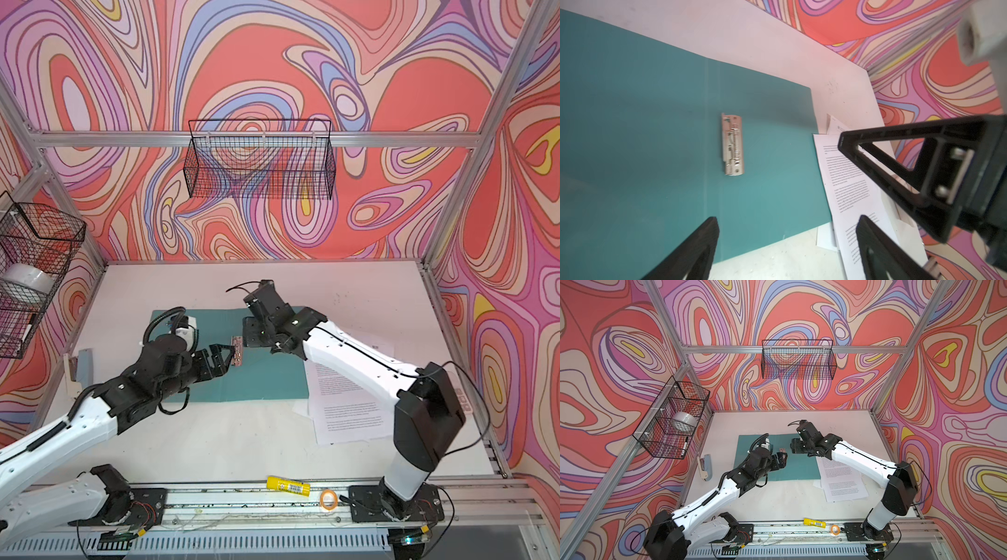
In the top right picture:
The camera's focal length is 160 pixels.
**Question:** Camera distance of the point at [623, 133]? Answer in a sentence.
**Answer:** The z-distance from the camera to the point at [623, 133] is 0.194 m.

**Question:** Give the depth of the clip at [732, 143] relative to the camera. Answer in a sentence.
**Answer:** Relative to the camera, the clip at [732, 143] sits at a depth of 0.262 m.

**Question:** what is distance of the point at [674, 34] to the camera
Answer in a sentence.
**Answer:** The scene depth at the point at [674, 34] is 0.270 m.

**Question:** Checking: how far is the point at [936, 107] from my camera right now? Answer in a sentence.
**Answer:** The distance from the camera to the point at [936, 107] is 0.564 m.

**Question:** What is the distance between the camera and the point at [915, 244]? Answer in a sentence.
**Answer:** The z-distance from the camera to the point at [915, 244] is 0.490 m.

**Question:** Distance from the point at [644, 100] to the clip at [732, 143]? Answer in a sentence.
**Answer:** The 3D distance between the clip at [732, 143] and the point at [644, 100] comes to 0.130 m.

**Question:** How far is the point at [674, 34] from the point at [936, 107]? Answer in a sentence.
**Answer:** The direct distance between the point at [674, 34] and the point at [936, 107] works out to 0.798 m.

